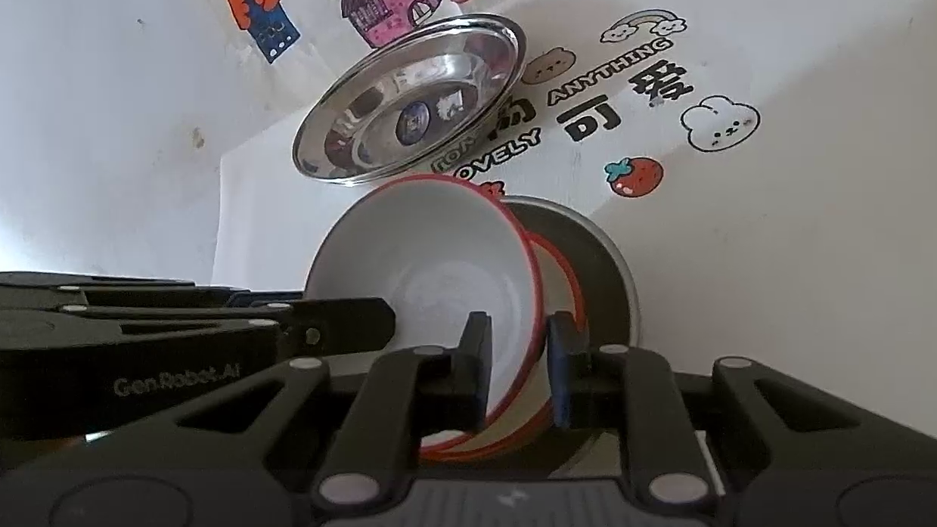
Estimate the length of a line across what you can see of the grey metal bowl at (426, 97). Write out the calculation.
Actual span: about 16.3 cm
Opposite edges: (299, 169), (525, 52)
Span in the image = sqrt((525 - 299)^2 + (169 - 52)^2) = 254 px
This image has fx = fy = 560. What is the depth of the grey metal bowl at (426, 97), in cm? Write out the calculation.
Distance = focal length * actual span / span in the image = 560 * 16.3 / 254 = 35.9 cm
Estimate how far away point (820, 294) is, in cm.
19.8
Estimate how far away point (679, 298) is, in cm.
22.4
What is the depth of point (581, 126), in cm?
32.2
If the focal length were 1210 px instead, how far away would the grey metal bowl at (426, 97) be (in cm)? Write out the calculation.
Distance = focal length * actual span / span in the image = 1210 * 16.3 / 254 = 77.6 cm
